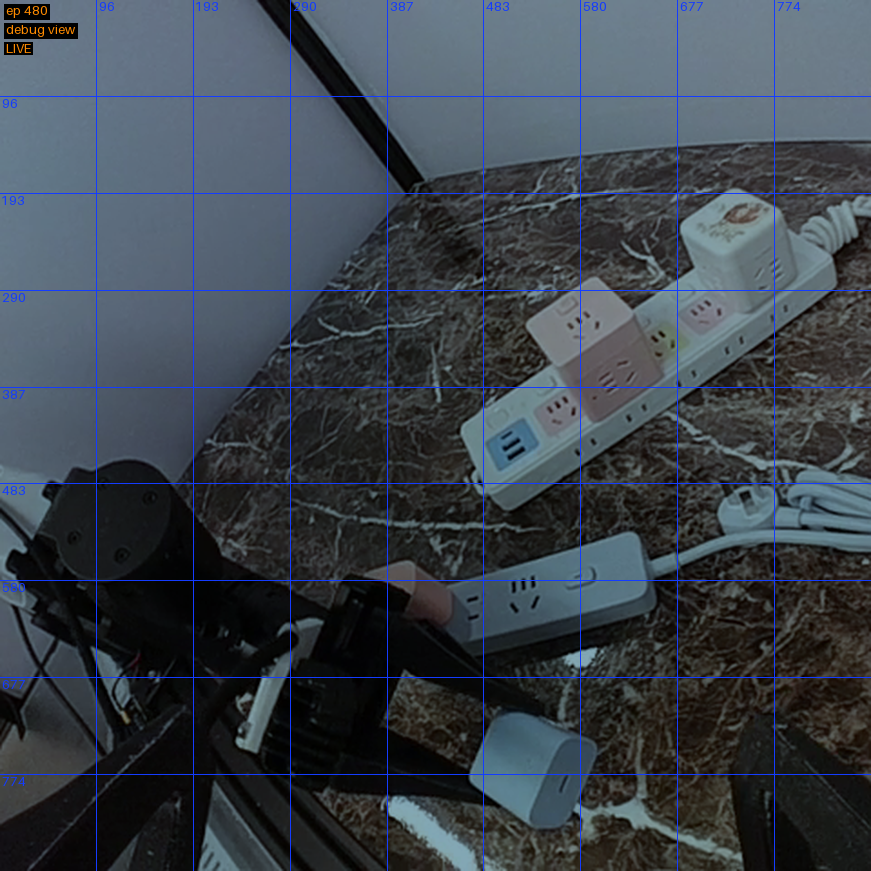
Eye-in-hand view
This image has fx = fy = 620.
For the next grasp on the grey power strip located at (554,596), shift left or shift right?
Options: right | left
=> right
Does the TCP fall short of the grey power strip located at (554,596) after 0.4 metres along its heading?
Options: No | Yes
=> No
